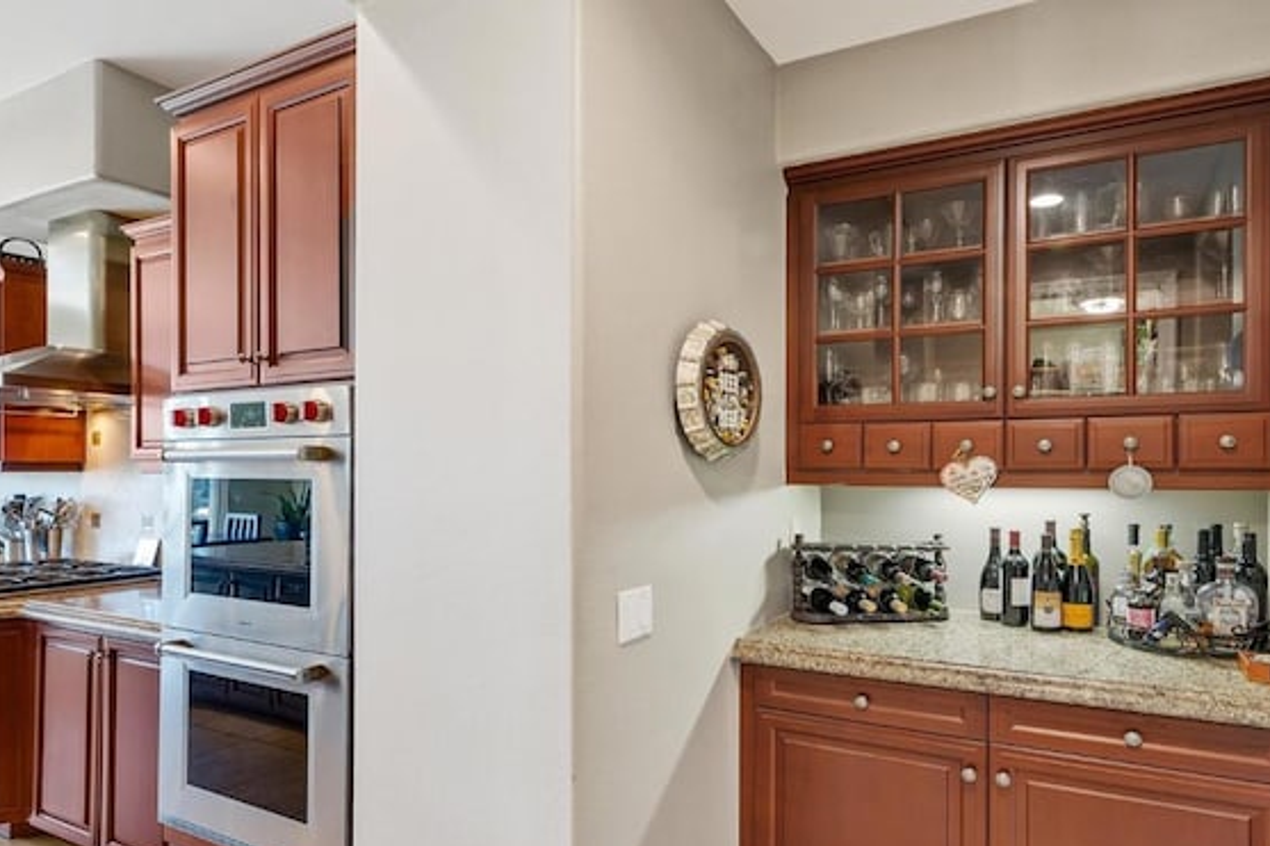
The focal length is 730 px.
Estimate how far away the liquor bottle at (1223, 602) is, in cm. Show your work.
Endpoints: (1227, 557), (1226, 637)
True size: about 21.0 cm
Size in pixels = sqrt((1227 - 1226)^2 + (637 - 557)^2) = 80 px
Distance = focal length * true size / size in pixels = 730 * 21.0 / 80 = 191.6 cm
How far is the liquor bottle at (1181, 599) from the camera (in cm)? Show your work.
Endpoints: (1180, 573), (1172, 614)
True size: about 11.7 cm
Size in pixels = sqrt((1180 - 1172)^2 + (614 - 573)^2) = 42 px
Distance = focal length * true size / size in pixels = 730 * 11.7 / 42 = 203.4 cm
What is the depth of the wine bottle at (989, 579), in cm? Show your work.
Endpoints: (990, 528), (990, 620)
True size: about 30.1 cm
Size in pixels = 620 - 528 = 92 px
Distance = focal length * true size / size in pixels = 730 * 30.1 / 92 = 238.8 cm
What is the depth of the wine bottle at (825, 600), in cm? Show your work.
Endpoints: (806, 599), (850, 607)
True size: about 14.2 cm
Size in pixels = sqrt((850 - 806)^2 + (607 - 599)^2) = 45 px
Distance = focal length * true size / size in pixels = 730 * 14.2 / 45 = 230.4 cm
